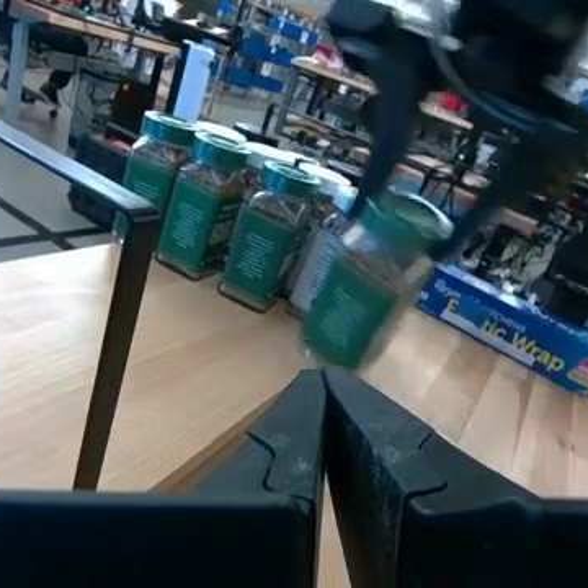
1. The green-lidded spice jar at (208, 185) is the target. How far do I shift sideways and vertically to align? Don't use digits.
left: six centimetres and up: zero centimetres
2. The lid at (219, 152) is the target. How far do I shift sideways and vertically to align? Don't use digits.
left: five centimetres and up: two centimetres
3. Along the gripper's forward direction, how far do the fingertips have left to the green-lidded spice jar at (208, 185)? Don't use digits.
thirty centimetres
